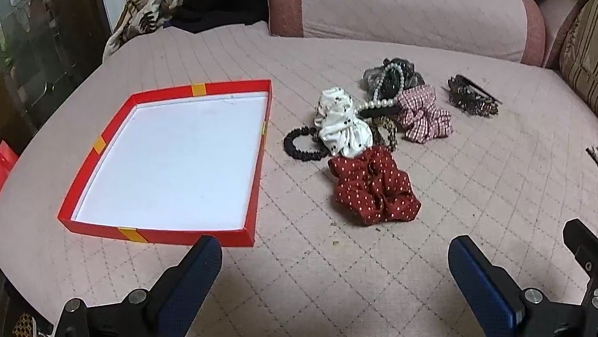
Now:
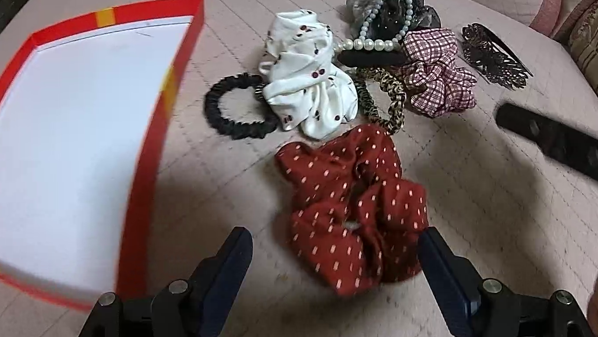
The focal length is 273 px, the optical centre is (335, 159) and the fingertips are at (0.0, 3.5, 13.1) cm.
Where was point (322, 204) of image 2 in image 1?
[353, 181]
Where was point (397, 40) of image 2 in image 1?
[396, 98]
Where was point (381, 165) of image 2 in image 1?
[383, 164]
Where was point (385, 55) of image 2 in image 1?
[388, 108]
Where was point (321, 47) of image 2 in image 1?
[347, 108]
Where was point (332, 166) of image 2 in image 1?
[356, 162]
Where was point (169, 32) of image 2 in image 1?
[250, 102]
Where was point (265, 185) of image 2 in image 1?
[323, 182]
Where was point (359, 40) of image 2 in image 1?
[372, 102]
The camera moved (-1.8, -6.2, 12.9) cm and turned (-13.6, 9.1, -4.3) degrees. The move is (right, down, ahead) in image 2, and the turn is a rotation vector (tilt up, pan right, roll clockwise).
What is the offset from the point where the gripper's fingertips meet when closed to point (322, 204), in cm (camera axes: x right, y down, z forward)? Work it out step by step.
Same point in image 1: (353, 181)
Lens distortion: small
Without the rotation = (353, 181) rotated by (13.6, -9.1, 4.3) degrees = (310, 115)
Shift in y = 115 − 204 = -89 px
Pixels from centre = 115 − 159 = -44 px
Depth = (focal length × move down − pixels from centre × move ahead) / shift = (273 × (-6.2) − (-44) × 12.9) / (-89) = (-1692.6 − (-567.6)) / (-89) = -1125 / (-89) = 12.6 cm
Right of the camera = (x − centre x) × depth / focal length = (322 − 335) × 12.6 / 273 = -0.6 cm
Down from the camera = (y − centre y) × depth / focal length = (204 − 159) × 12.6 / 273 = 2.1 cm
Offset = (right, down, depth) − fingertips = (-0.6, 2.1, 12.6) − (0.0, 3.5, 13.1) = (-0.6, -1.4, -0.5) cm
Would closing now pinch that exact spot? maybe
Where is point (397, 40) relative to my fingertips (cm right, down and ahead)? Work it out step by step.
Same point in image 1: (396, 98)
Lens distortion: too large to triangulate
Depth ≈ 21.8 cm
Right of the camera ≈ 5.4 cm
Down from the camera ≈ -10.4 cm
Offset = (right, down, depth) − fingertips = (5.4, -10.4, 21.8) − (0.0, 3.5, 13.1) = (5.4, -13.9, 8.7) cm
Would closing now pinch that exact spot? no
